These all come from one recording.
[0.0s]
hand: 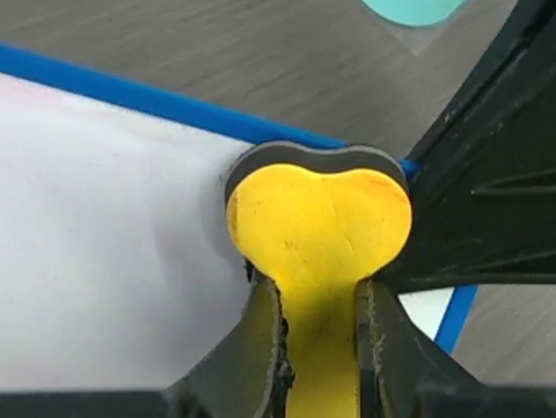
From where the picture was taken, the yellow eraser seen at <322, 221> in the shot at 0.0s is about 12.6cm away.
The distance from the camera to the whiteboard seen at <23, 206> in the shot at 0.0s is 14.9cm.
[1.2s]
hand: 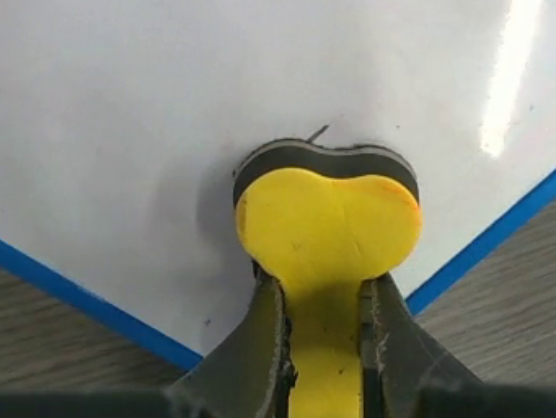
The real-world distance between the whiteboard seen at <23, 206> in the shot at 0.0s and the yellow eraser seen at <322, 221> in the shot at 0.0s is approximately 6.9cm.
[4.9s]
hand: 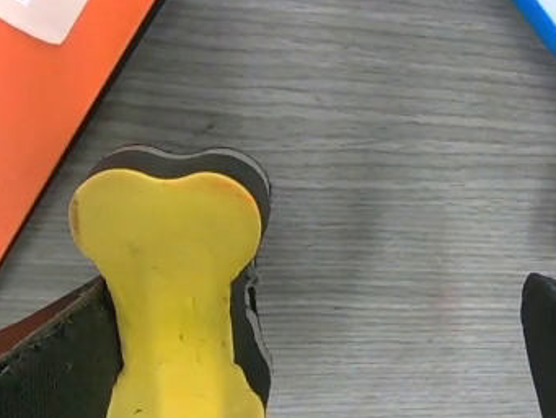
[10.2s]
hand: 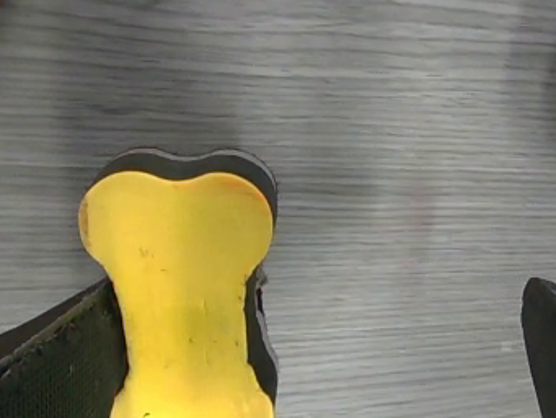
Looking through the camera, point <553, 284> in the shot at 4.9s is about 13.2cm away.
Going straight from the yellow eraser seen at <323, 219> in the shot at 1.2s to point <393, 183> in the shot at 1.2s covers 1.5cm.
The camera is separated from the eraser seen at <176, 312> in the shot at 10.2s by 13.5cm.
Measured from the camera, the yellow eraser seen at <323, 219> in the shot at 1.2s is 12.6cm away.
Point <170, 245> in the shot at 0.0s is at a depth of 15.3cm.
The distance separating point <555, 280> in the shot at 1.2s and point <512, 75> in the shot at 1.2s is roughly 16.3cm.
